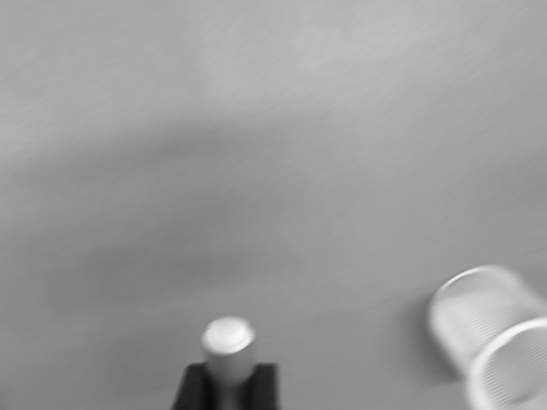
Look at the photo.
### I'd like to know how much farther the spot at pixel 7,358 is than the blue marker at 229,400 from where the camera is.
10.9 inches

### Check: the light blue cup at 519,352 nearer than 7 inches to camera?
no

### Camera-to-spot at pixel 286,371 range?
16.5 inches

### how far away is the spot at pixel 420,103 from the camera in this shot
14.5 inches

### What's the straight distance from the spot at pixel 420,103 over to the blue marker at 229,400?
11.6 inches

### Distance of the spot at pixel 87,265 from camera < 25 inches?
yes

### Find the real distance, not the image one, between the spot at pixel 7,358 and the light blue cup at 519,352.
17.7 inches

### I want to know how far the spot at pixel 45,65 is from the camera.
14.2 inches

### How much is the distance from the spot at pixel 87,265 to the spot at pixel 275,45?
9.4 inches

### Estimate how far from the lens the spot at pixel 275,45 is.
14.1 inches

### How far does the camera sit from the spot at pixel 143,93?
14.4 inches

